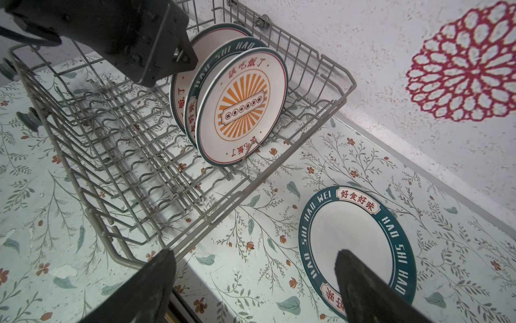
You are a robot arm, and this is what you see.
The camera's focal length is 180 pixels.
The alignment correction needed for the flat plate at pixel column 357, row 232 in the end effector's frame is 173 mm right and 154 mm down.
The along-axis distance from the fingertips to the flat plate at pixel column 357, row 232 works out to 154 mm.
